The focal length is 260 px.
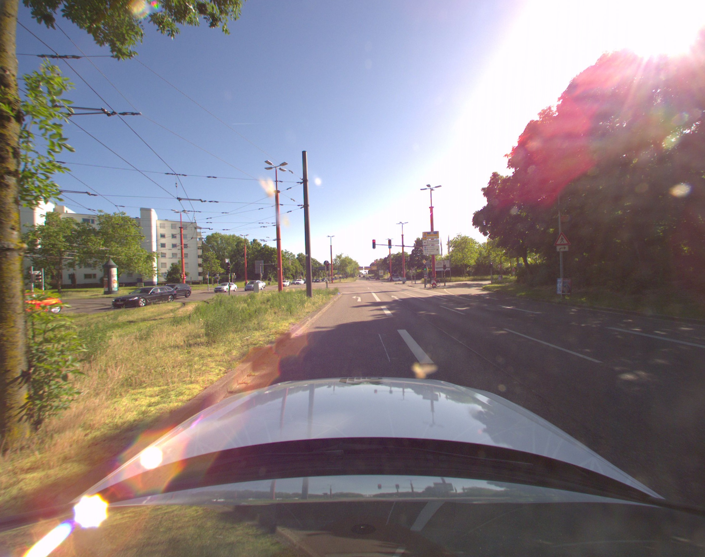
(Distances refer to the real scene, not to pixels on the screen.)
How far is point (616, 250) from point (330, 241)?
193ft

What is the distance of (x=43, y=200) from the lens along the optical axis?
239 cm

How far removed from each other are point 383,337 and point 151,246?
8435cm

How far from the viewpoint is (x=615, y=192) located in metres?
10.4

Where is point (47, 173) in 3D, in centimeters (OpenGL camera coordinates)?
(-277, 91, -236)

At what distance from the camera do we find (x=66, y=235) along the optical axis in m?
45.8

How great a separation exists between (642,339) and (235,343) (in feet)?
30.1

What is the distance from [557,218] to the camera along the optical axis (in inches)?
621

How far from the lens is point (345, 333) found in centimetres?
721

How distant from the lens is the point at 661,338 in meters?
6.13

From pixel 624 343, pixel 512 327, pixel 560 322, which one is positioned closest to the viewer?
pixel 624 343

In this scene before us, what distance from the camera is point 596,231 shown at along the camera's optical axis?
13757 millimetres

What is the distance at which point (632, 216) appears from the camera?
1387cm

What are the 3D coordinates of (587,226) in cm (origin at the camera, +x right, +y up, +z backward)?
(1343, 291, -1541)

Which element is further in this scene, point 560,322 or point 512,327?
point 560,322

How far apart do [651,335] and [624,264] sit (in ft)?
41.0

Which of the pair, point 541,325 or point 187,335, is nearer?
point 187,335

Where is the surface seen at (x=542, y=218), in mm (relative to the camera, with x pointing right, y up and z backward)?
(12275, 3798, -17470)

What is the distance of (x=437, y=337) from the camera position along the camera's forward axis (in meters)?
6.53

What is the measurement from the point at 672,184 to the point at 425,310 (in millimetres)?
10115

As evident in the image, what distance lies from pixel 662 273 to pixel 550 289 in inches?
232

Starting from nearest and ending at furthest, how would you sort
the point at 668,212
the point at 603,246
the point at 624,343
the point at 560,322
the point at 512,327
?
the point at 624,343 → the point at 512,327 → the point at 560,322 → the point at 668,212 → the point at 603,246
